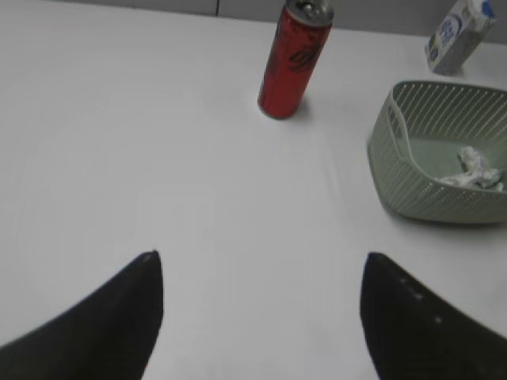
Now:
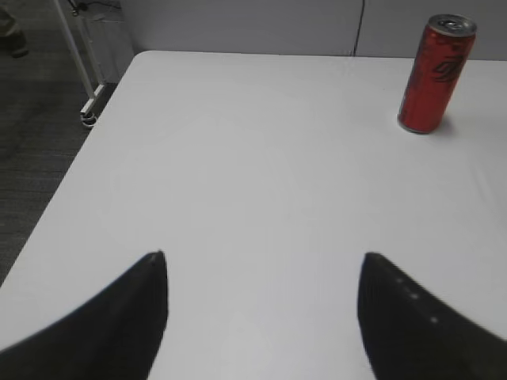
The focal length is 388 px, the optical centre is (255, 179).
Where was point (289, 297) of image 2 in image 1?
hidden
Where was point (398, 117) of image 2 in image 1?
[258, 100]
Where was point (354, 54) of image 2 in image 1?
[217, 12]
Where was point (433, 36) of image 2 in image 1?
[290, 21]
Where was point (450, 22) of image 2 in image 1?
[308, 4]
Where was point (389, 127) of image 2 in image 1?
[248, 111]
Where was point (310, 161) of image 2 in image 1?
[161, 154]
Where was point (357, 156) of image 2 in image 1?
[213, 146]
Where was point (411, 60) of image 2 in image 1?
[275, 27]
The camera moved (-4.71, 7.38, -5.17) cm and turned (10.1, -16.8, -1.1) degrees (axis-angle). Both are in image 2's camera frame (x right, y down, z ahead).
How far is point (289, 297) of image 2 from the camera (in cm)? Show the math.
In image 1: hidden, so can't triangulate
Depth by eye: about 37.4 cm
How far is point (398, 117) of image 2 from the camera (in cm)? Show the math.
In image 1: (258, 100)
Lens distortion: small
Corrected for the turn = (258, 100) rotated by (-10.1, 16.8, 1.1) degrees = (375, 169)
Disparity in y = 169 - 117 = 52 px
Pixels from centre = 169 - 179 = -10 px
Depth = (focal length * move down - pixels from centre * move ahead) / disparity = (388 * 7.38 - (-10) * (-5.17)) / 52 = (2863.44 - 51.7) / 52 = 2811.74 / 52 = 54.1 cm
